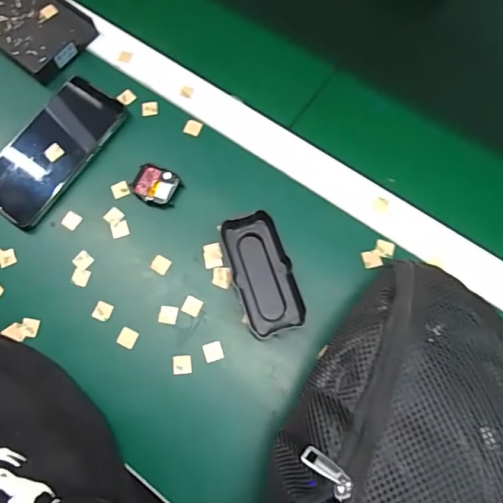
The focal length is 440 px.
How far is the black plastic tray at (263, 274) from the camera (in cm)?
40.0
